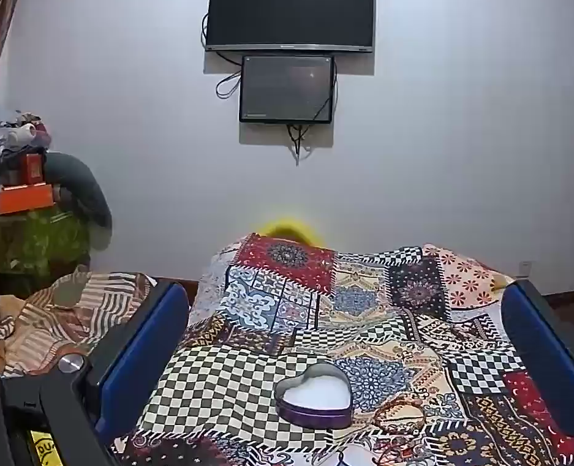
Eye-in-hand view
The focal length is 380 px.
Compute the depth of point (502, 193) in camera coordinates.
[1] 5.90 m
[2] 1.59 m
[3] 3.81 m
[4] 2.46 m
2
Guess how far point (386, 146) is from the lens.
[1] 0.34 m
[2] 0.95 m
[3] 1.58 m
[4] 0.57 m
3
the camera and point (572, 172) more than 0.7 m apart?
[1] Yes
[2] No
1
